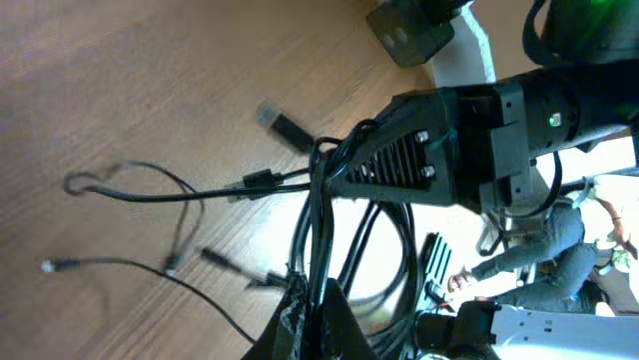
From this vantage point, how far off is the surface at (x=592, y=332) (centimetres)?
Its depth is about 35.5 centimetres.
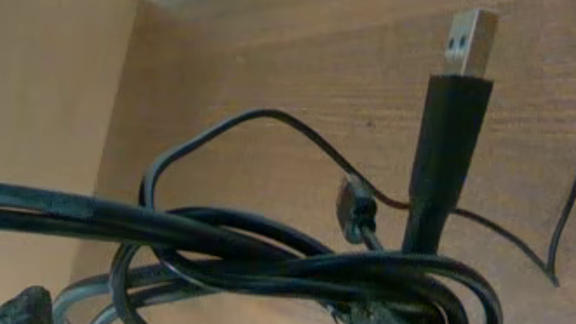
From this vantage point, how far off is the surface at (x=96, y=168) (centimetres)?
Its depth is about 95.7 centimetres.
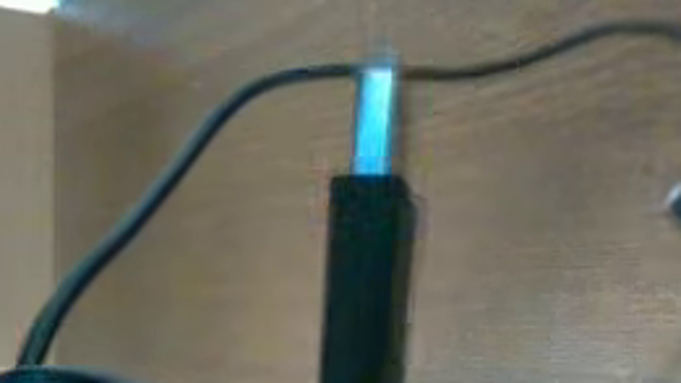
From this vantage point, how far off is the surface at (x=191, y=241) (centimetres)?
Its depth is about 65.8 centimetres.
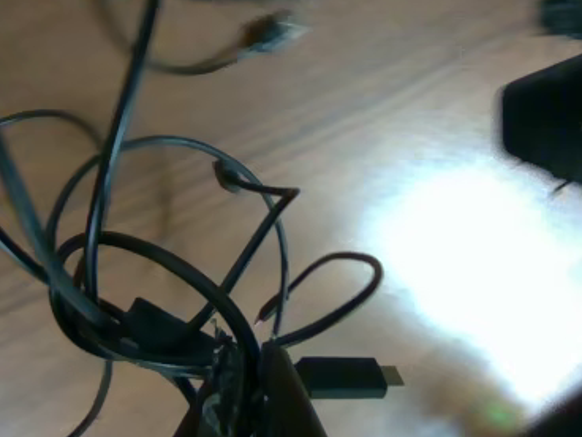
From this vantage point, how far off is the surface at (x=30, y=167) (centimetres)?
Its depth is about 27.7 centimetres.
